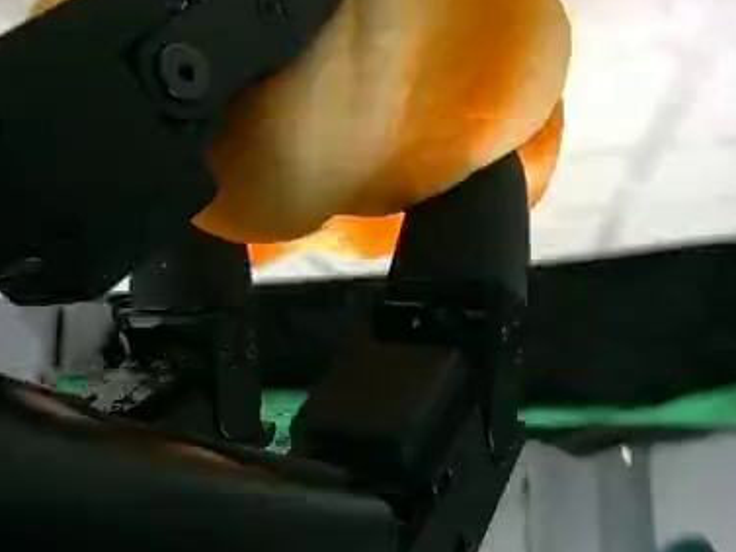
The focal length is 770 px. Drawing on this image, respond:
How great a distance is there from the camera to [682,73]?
0.772 ft

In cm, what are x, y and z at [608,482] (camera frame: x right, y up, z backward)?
(45.3, -39.1, -140.8)

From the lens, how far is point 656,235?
1.500 feet

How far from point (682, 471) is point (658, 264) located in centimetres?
85.0

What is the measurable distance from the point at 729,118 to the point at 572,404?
0.56 m

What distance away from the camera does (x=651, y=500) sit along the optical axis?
1.41 metres

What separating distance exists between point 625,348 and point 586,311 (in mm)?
56

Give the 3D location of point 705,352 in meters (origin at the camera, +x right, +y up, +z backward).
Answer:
(0.349, -0.079, -0.772)

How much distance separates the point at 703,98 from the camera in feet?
0.83

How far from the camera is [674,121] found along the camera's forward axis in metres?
0.28

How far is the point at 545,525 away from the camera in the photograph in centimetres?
143.0

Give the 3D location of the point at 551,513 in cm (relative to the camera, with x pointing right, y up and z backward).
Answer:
(35.1, -45.6, -143.0)

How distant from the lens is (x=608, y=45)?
218 millimetres

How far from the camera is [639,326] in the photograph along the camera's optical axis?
791 millimetres

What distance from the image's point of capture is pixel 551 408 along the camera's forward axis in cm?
79.8
